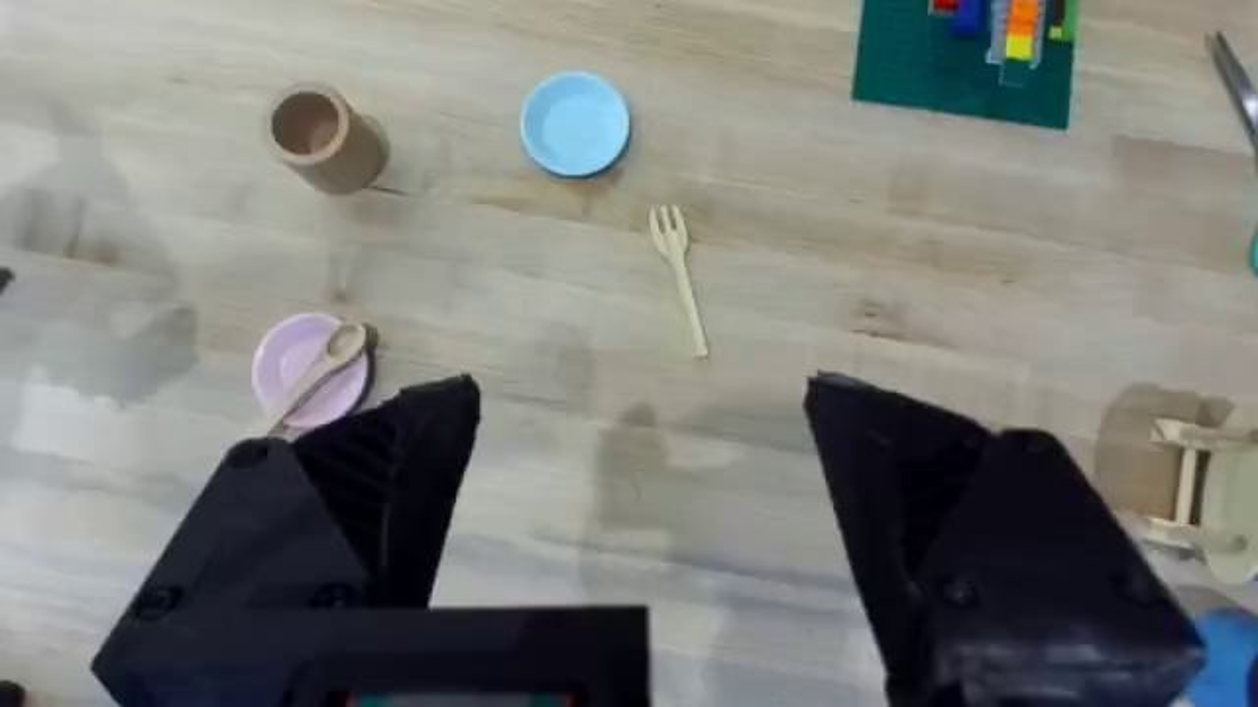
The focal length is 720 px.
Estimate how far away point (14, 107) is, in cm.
53.2
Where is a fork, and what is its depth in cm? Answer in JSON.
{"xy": [679, 277], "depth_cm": 51.3}
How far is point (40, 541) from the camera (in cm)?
49.1
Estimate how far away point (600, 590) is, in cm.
48.9
